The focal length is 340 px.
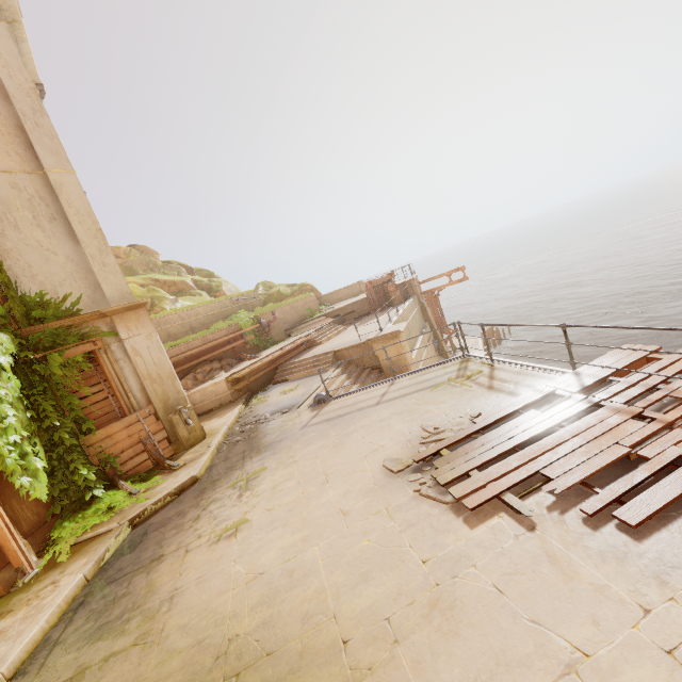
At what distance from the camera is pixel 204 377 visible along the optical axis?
1536cm

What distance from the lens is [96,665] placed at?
12.9 ft

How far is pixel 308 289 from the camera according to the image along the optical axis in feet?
91.8

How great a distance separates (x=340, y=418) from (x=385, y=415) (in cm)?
132

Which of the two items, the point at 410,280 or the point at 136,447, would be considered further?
the point at 410,280

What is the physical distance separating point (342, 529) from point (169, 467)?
623cm

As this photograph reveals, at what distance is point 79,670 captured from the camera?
13.0 ft

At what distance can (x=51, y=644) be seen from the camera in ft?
14.9

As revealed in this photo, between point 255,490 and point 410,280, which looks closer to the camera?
point 255,490

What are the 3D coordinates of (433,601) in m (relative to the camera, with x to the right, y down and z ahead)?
(0.87, 2.46, 3.22)

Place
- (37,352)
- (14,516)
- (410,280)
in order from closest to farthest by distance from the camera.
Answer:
(14,516), (37,352), (410,280)

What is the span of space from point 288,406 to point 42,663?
296 inches

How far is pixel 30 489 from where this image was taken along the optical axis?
6719 mm

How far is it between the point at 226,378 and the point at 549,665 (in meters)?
13.0

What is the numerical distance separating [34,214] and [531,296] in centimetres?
5195

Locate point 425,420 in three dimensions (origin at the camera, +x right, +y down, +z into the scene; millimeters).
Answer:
(1682, 1576, 6770)

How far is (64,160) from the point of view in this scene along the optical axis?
9.33m

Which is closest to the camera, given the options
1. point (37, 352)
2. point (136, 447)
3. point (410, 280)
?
point (37, 352)

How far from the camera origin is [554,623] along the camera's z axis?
270 centimetres

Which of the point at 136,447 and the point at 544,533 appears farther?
the point at 136,447

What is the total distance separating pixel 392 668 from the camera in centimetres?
281

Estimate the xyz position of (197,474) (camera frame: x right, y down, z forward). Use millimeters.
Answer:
(-3366, 3141, 8008)

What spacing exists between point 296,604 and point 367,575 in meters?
0.83
